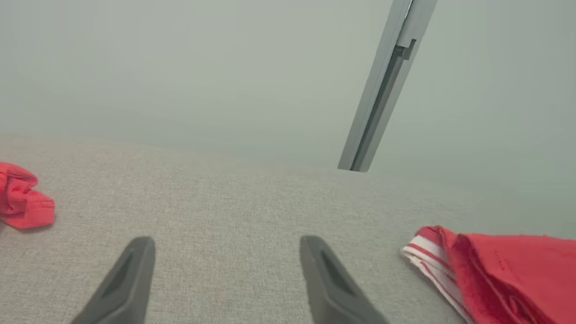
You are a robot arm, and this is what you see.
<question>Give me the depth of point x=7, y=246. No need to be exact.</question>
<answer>It's 0.21 m away.</answer>
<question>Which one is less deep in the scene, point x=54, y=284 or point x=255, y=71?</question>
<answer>It's point x=54, y=284.</answer>
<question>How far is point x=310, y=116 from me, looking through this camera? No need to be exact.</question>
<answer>It's 0.73 m away.</answer>
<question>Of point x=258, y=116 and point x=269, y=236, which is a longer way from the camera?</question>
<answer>That's point x=258, y=116.</answer>
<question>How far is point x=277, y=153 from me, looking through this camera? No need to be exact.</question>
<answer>Close to 0.75 m.</answer>
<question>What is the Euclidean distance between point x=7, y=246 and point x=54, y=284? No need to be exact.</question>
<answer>It's about 0.05 m.</answer>
